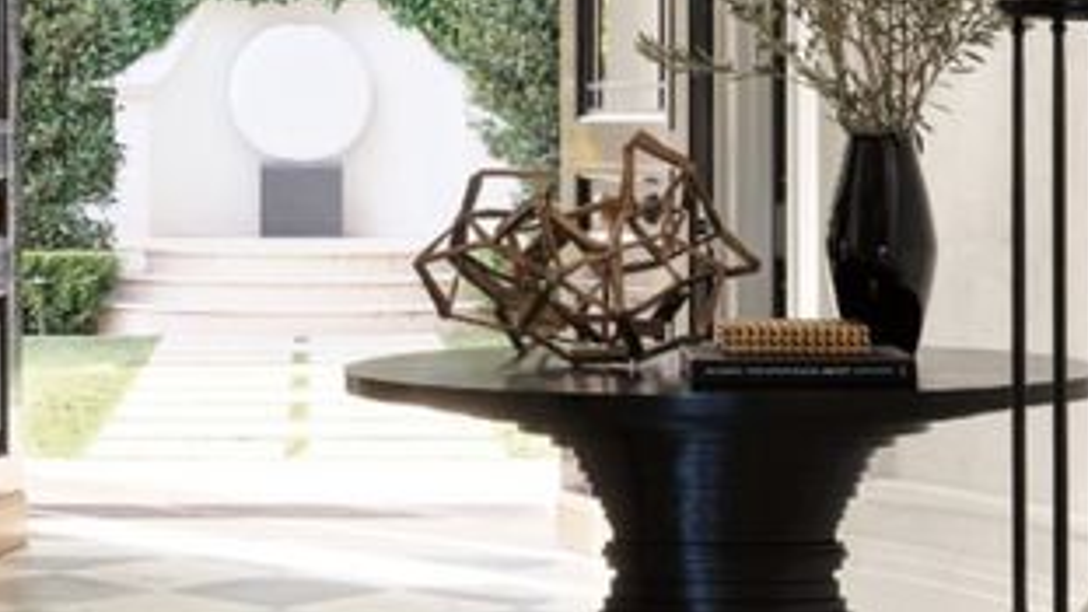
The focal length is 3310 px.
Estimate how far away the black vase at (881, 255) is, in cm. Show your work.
Opposite edges: (899, 131), (872, 342)
True span ≈ 36.2 cm
Span in pixels = √((899 − 872)² + (342 − 131)²) = 213 px
Distance = focal length × true span / span in pixels = 3310 × 36.2 / 213 = 562.5 cm
